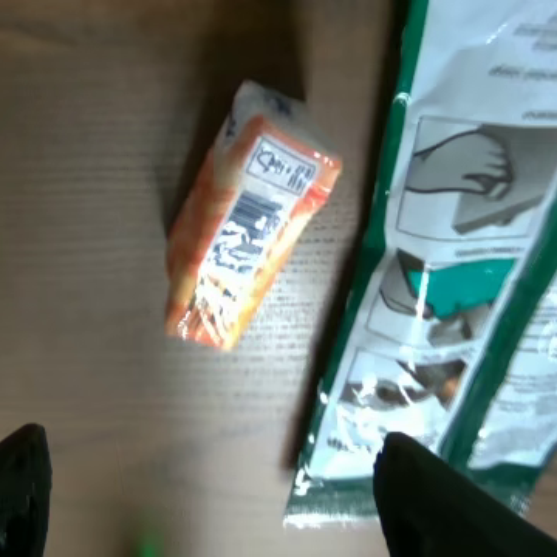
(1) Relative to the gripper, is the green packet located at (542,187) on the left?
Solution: no
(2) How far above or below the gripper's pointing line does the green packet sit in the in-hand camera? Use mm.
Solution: up: 26 mm
